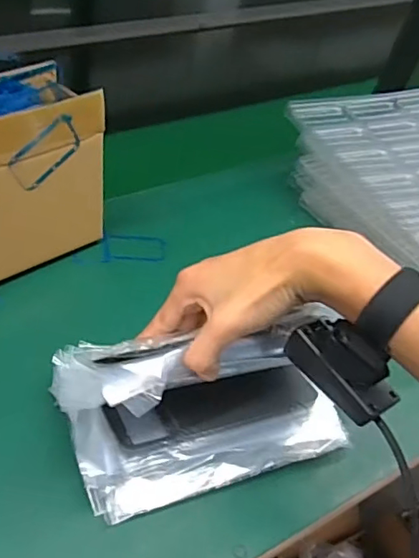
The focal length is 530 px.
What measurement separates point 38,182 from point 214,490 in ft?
0.940

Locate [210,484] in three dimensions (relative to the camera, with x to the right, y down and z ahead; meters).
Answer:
(-0.001, 0.145, 0.365)

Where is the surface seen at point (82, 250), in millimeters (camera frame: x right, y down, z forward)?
(-130, -28, 529)

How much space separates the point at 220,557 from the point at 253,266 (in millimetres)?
192

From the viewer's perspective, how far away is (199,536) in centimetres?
34.6

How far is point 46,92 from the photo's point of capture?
42.1 centimetres

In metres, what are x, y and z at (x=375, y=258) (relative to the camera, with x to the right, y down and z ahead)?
(0.091, -0.009, 0.322)

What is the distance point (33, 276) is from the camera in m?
0.487

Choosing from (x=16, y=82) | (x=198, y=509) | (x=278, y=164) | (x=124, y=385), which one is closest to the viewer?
(x=124, y=385)

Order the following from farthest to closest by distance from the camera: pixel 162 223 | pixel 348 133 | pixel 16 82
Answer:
pixel 348 133
pixel 162 223
pixel 16 82

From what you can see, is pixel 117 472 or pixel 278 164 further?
pixel 278 164

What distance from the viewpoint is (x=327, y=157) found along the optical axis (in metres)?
0.607

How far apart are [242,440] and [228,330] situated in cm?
10.0

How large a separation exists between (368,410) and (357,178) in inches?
12.20

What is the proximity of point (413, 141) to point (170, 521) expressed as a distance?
19.76 inches

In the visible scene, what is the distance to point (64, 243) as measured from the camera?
503mm

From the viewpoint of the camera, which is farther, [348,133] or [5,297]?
[348,133]

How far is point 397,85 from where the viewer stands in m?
0.723

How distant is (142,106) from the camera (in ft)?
8.313

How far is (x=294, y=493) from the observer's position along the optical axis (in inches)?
15.50

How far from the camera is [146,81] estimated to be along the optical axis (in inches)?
96.83

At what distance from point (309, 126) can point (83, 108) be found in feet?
0.937

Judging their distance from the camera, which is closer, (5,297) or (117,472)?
(117,472)
